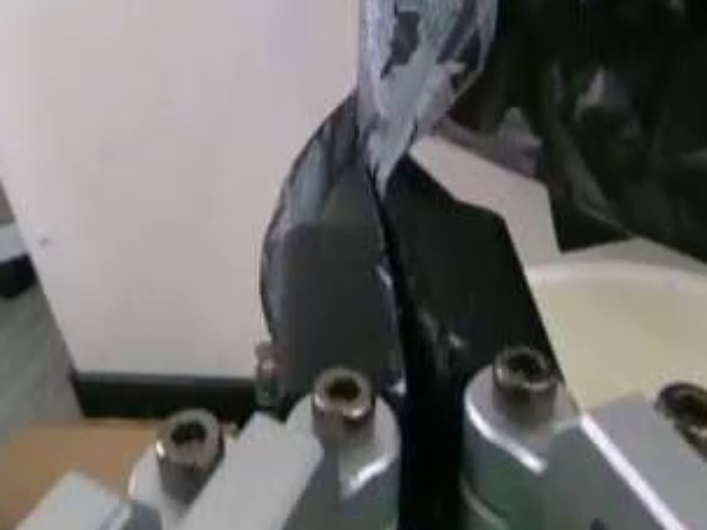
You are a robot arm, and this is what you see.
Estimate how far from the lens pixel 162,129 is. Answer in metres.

0.70 metres

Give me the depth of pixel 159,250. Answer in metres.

0.78 metres

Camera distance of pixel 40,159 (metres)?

0.79 metres

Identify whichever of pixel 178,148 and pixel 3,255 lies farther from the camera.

pixel 3,255

